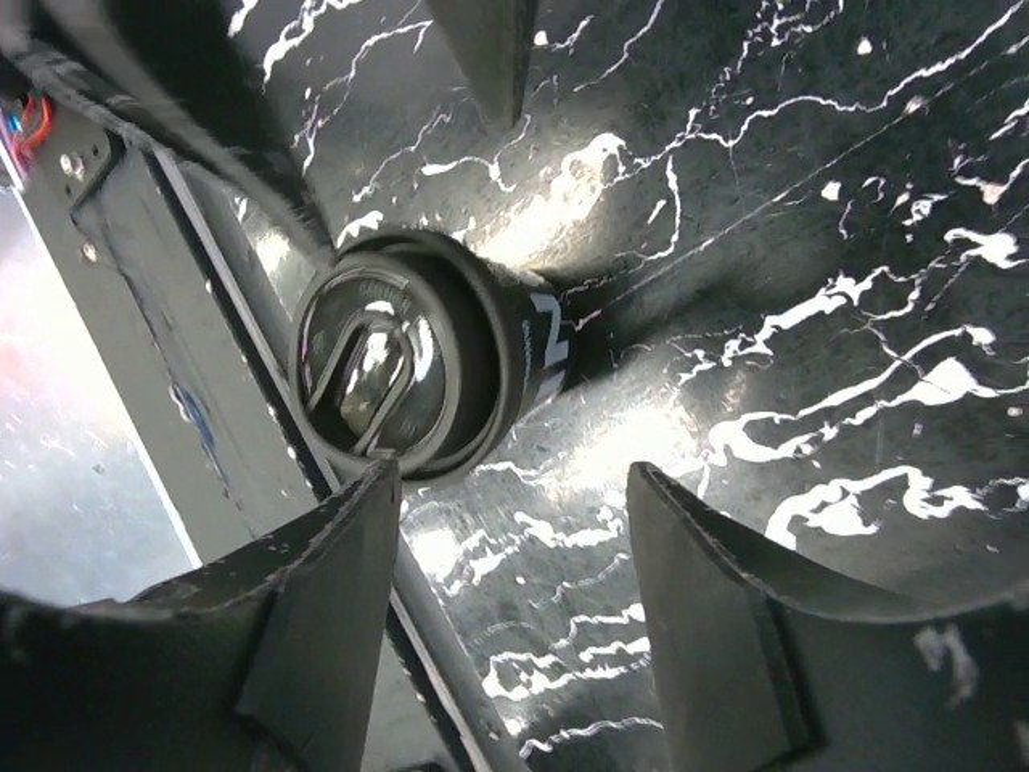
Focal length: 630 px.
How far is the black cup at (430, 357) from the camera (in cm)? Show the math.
Real span: about 7.7 cm
Opposite edges: (411, 479), (449, 238)
Apparent span = sqrt((449 - 411)^2 + (479 - 238)^2) = 244 px
Depth = focal length * real span / apparent span = 630 * 7.7 / 244 = 19.9 cm
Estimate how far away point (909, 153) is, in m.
0.218
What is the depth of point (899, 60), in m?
0.216
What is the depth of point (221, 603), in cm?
6.8
